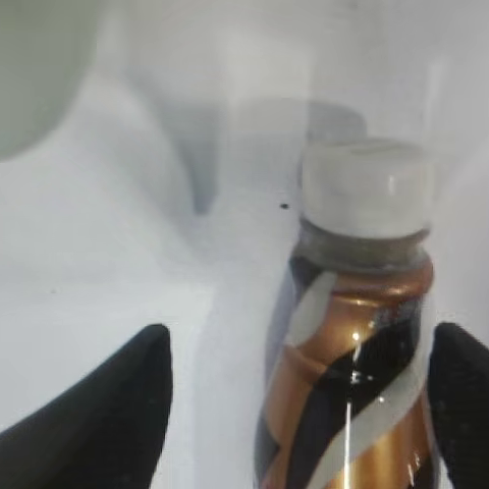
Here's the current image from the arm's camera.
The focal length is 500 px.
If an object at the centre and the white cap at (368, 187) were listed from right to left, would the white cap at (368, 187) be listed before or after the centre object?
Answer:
before
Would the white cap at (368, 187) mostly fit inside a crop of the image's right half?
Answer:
yes
